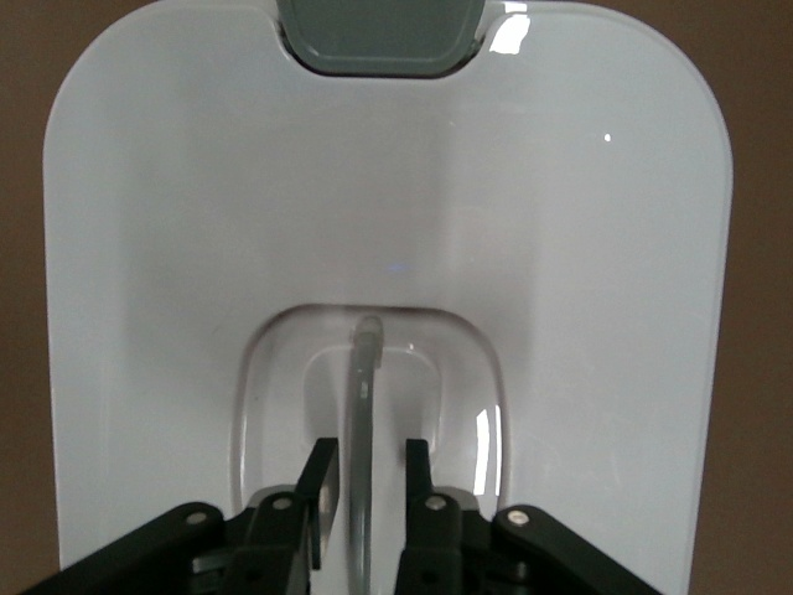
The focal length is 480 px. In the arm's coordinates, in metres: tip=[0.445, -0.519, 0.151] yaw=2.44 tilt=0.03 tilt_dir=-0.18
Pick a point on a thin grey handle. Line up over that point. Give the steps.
Thin grey handle: at (363, 423)
Spot straight below the gripper: (370, 484)
Offset right in the image ≈ -0.002 m
Offset up in the image ≈ 0.022 m
Image right, in the arm's axes = (cos(yaw), sin(yaw)) = (cos(2.44), sin(2.44)) = (-0.764, 0.645)
Image up, in the arm's axes = (-sin(yaw), cos(yaw)) = (-0.645, -0.764)
Move = offset right · image right + offset up · image up = -0.002 · (-0.764, 0.645) + 0.022 · (-0.645, -0.764) = (-0.013, -0.018) m
Goal = tip + move = (0.445, -0.519) + (-0.013, -0.018) = (0.432, -0.537) m
Length of the move = √((-0.013)² + (-0.018)²) = 0.022 m
Lined up before the move (within 0.02 m)? 0.022 ≥ 0.02, so no
